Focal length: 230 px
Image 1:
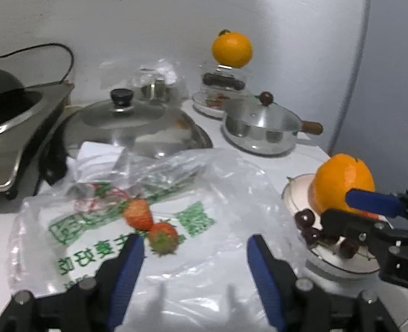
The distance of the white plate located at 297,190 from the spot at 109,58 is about 56 cm.
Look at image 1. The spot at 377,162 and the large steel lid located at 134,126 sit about 58 cm from each other.
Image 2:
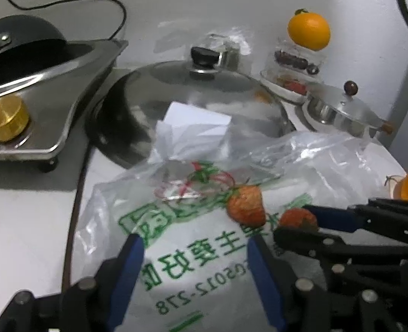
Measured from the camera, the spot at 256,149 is 21 cm away.
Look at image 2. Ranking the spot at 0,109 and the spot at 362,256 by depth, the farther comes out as the spot at 0,109.
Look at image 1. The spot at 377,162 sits 49 cm from the camera.
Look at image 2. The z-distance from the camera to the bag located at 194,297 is 14 cm.
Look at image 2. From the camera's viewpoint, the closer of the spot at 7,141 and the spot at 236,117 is the spot at 7,141.
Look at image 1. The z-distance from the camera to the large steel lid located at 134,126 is 34 cm.
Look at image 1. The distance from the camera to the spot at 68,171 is 23 cm.
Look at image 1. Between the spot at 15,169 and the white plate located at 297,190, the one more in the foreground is the spot at 15,169.
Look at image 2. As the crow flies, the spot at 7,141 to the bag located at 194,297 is 20 cm.
